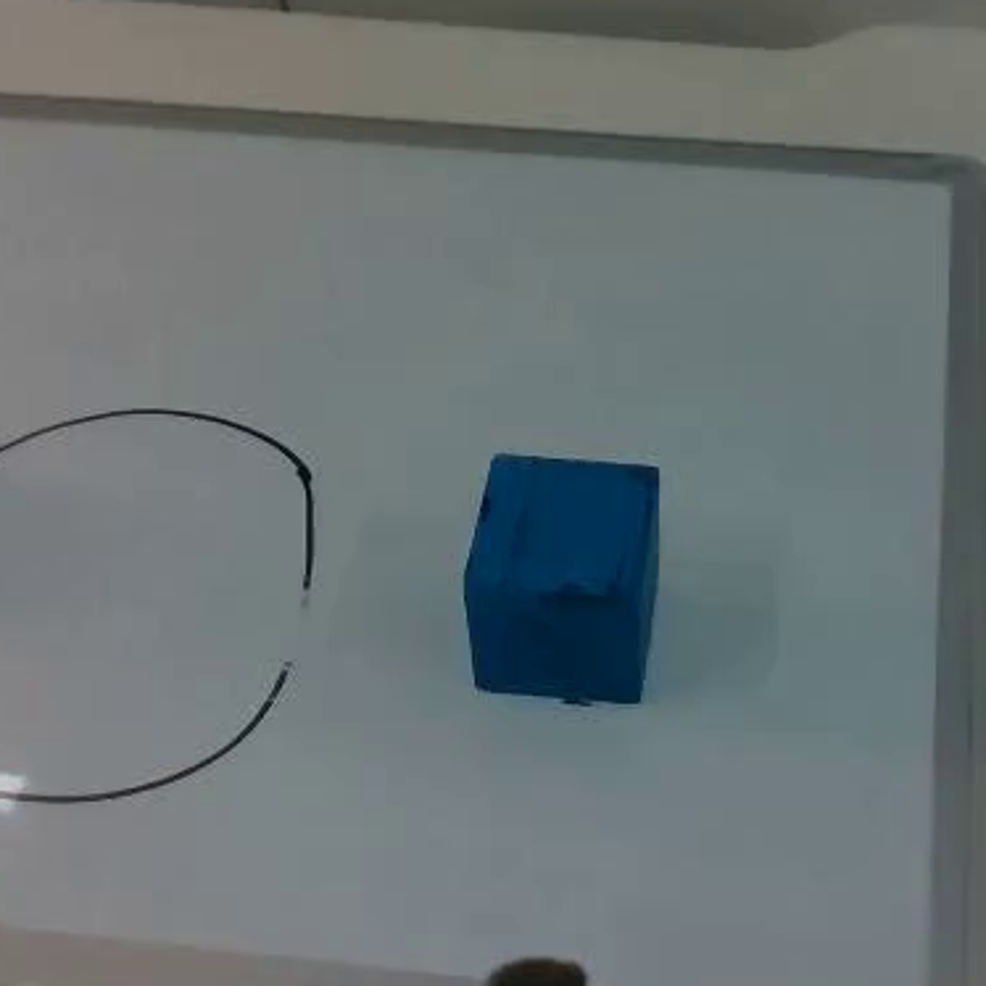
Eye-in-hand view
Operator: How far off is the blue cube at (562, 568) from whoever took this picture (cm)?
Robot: approximately 42.7 centimetres
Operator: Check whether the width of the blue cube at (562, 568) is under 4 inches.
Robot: yes
